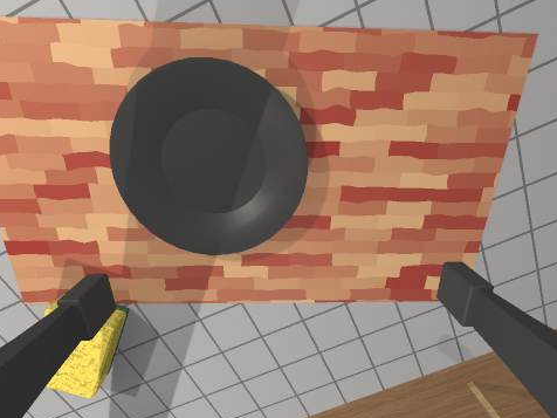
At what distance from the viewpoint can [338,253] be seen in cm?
28.8

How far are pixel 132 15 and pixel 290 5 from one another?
0.12 m

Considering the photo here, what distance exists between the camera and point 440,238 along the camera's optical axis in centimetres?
28.7

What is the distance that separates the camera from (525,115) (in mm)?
254

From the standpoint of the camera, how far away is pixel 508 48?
0.774ft

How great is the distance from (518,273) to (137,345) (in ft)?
1.42

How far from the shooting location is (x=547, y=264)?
0.993 feet

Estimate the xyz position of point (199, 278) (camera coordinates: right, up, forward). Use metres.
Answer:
(-0.083, -0.073, 0.291)

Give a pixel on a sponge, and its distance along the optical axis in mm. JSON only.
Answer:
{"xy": [90, 357], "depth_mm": 276}

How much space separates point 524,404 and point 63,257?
250.3 cm

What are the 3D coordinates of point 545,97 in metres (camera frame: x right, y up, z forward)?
(0.236, 0.098, 0.250)

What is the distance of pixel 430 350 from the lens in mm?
334

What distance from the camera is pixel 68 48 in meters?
0.22

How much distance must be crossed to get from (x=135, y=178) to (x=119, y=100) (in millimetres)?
66

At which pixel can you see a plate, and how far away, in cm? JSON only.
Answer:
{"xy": [208, 156], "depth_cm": 24.9}

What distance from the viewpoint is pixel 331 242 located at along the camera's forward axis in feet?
0.93
